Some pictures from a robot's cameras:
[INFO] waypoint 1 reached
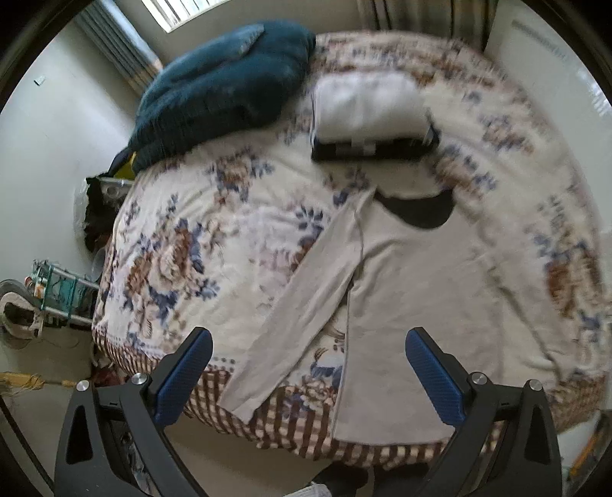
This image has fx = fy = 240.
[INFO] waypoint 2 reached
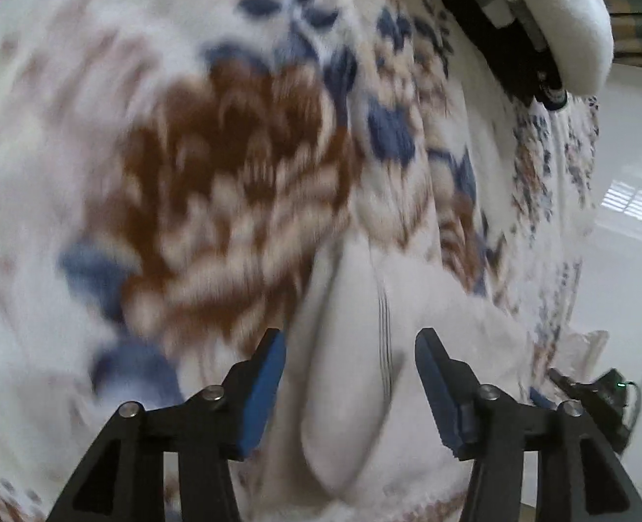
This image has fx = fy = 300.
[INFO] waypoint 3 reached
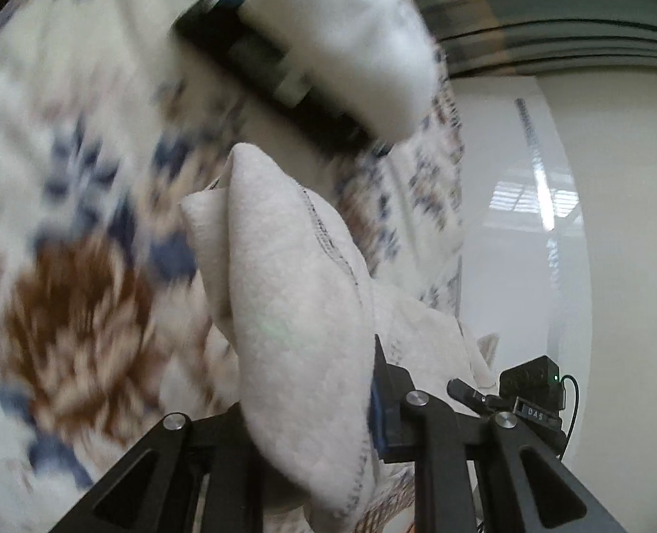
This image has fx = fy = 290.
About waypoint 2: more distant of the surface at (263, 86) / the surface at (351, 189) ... the surface at (351, 189)
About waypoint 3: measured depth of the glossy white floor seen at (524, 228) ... 36.9 in
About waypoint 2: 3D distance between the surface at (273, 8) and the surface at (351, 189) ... 5.1 in
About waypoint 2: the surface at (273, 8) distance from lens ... 5.3 in
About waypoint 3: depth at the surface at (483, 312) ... 36.5 in
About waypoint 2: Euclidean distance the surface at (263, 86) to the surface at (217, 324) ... 5.1 in
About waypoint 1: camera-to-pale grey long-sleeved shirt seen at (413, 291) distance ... 15.4 in
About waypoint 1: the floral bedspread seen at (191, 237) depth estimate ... 22.5 in
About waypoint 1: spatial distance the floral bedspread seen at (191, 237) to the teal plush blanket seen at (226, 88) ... 19.5 in
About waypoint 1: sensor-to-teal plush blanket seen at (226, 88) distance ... 23.1 in
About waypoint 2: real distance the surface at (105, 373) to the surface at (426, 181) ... 10.0 in
